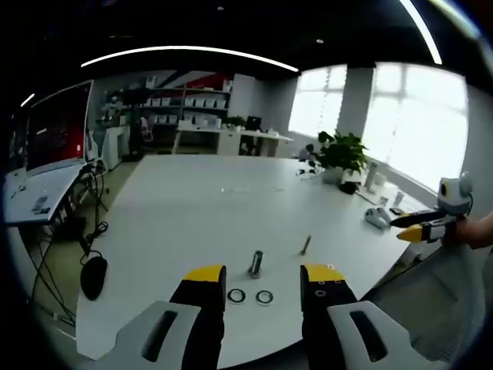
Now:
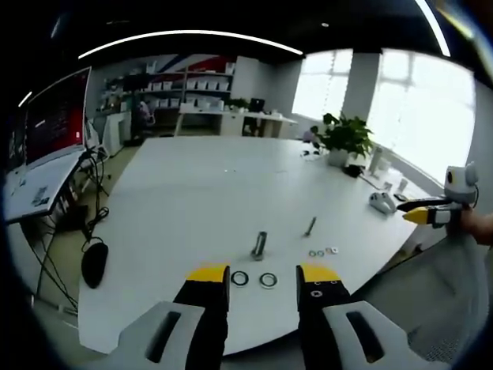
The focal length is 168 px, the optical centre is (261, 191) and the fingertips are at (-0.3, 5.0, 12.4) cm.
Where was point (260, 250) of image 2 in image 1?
[256, 268]
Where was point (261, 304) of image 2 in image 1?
[258, 320]
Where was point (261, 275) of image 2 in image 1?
[257, 293]
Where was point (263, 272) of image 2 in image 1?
[259, 290]
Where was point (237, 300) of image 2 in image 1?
[234, 315]
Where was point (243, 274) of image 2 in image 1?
[240, 291]
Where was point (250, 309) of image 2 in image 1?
[247, 324]
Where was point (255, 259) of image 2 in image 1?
[252, 277]
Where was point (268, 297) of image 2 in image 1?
[264, 313]
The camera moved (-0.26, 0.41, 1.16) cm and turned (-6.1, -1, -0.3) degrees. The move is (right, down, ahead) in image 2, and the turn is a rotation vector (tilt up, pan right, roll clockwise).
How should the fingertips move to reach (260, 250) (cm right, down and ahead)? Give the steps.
Same point in image 1: (256, 268)
Lens distortion: small
Without the rotation = (256, 268) rotated by (6.1, 1, 0.3) degrees = (259, 247)
Parallax in y = 247 - 250 = -3 px, too small to triangulate
Depth ~ 32.6 cm
Right of the camera ~ -0.1 cm
Down from the camera ~ 11.9 cm
Offset = (right, down, depth) - fingertips = (-0.1, 11.9, 32.6) - (-0.3, 5.0, 12.4) = (0.2, 6.9, 20.2) cm
Between the fingers? no
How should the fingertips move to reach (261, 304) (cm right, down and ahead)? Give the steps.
Same point in image 1: (258, 320)
Lens distortion: too large to triangulate
Depth ~ 24.9 cm
Right of the camera ~ 0.1 cm
Down from the camera ~ 20.1 cm
Offset = (right, down, depth) - fingertips = (0.1, 20.1, 24.9) - (-0.3, 5.0, 12.4) = (0.4, 15.1, 12.5) cm
Between the fingers? no
